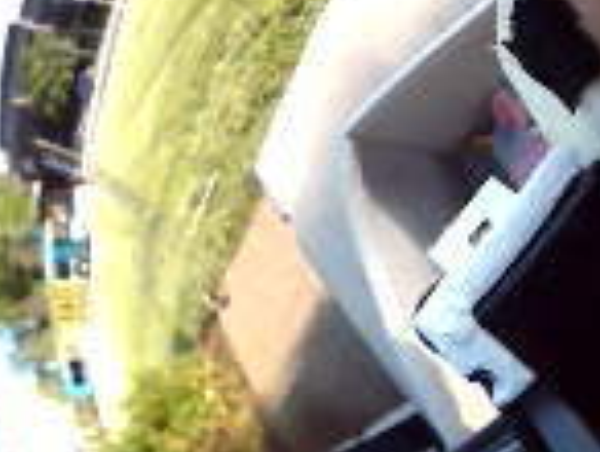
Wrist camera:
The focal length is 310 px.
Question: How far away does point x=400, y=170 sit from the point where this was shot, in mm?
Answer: 196 mm

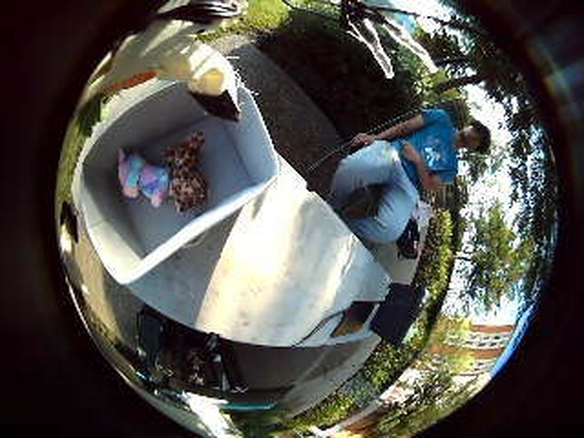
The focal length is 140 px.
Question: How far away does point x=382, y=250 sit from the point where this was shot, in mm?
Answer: 1827 mm

